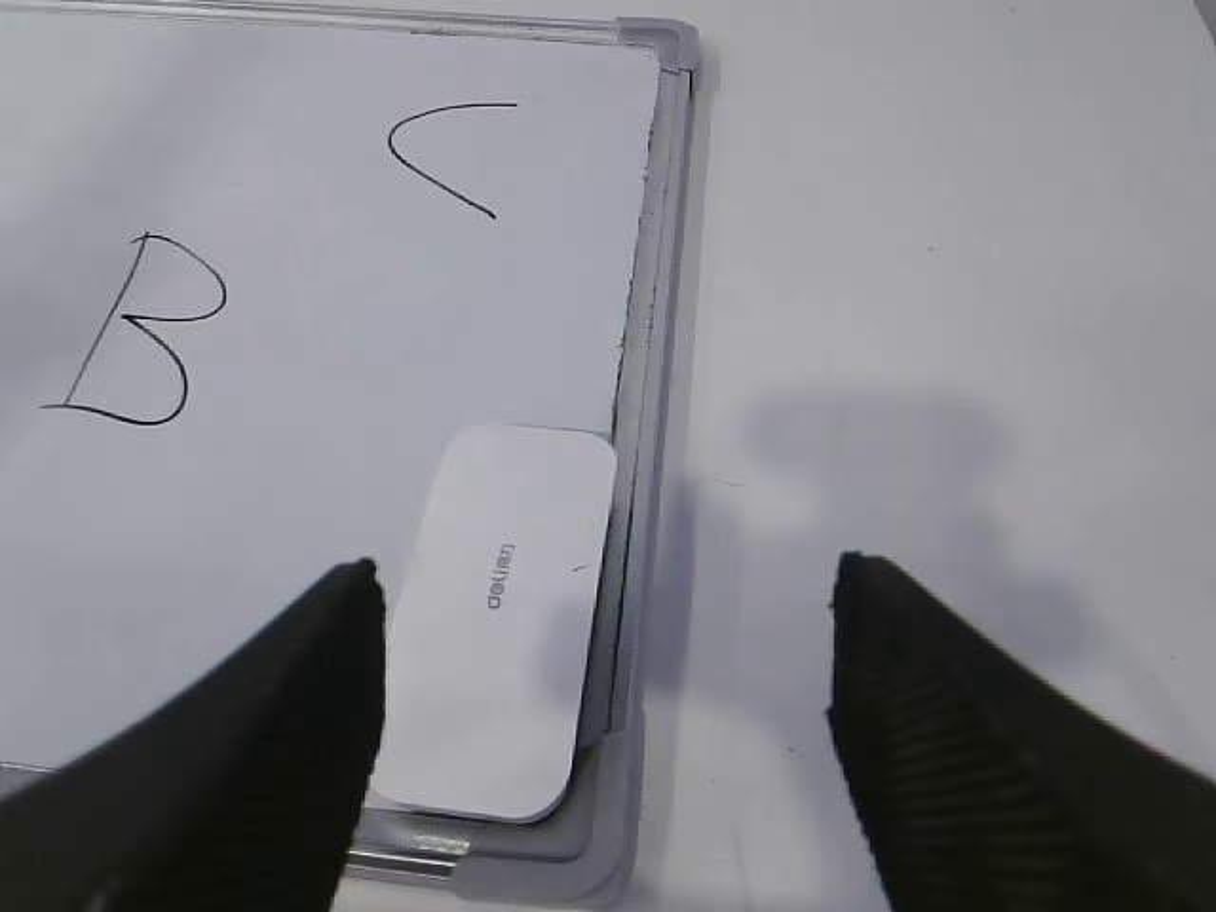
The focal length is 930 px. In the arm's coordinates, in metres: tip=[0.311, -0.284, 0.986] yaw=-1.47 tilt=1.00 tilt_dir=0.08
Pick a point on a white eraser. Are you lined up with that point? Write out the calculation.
White eraser: pixel (498, 612)
Going straight down, the gripper lands at: (575, 841)
Error right in the image ~ -0.024 m
Error up in the image ~ 0.061 m
Image right, in the arm's axes = (cos(yaw), sin(yaw)) = (cos(-1.47), sin(-1.47)) = (0.101, -0.995)
Image up, in the arm's axes = (-sin(yaw), cos(yaw)) = (0.995, 0.101)
Move = error right * image right + error up * image up = -0.024 * (0.101, -0.995) + 0.061 * (0.995, 0.101) = (0.058, 0.030) m
Goal = tip + move = (0.311, -0.284) + (0.058, 0.030) = (0.369, -0.254) m
Distance to move = sqrt(0.058**2 + 0.030**2) = 0.065 m
Lined up (within 0.02 m)? 0.065 >= 0.02, so no
